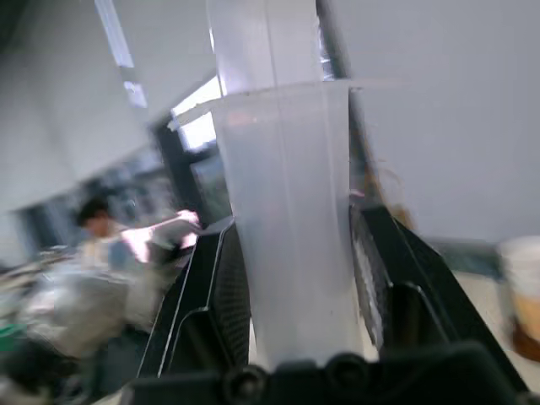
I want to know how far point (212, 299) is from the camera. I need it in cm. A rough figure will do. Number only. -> 6
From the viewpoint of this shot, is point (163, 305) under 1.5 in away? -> No.
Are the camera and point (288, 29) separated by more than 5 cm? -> Yes.
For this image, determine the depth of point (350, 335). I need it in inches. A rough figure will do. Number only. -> 4
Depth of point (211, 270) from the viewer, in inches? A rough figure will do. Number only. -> 3
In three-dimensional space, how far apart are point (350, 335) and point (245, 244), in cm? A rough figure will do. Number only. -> 4
